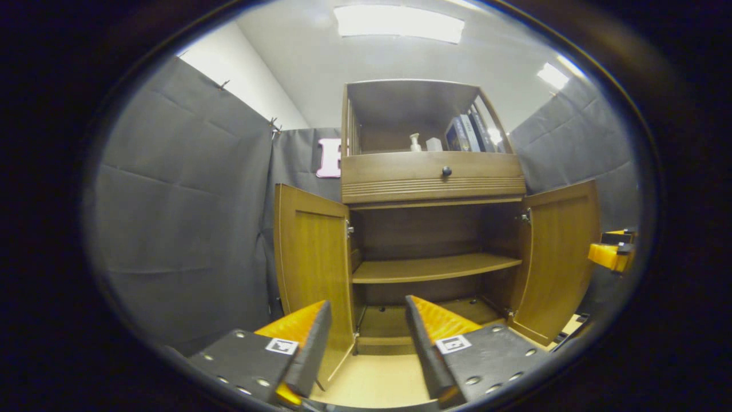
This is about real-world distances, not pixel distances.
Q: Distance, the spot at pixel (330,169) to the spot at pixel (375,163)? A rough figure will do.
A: 73cm
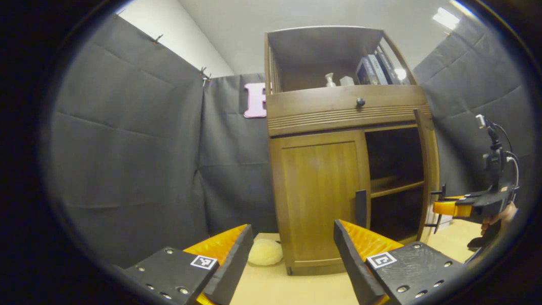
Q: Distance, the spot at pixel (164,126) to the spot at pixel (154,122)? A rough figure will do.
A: 9cm
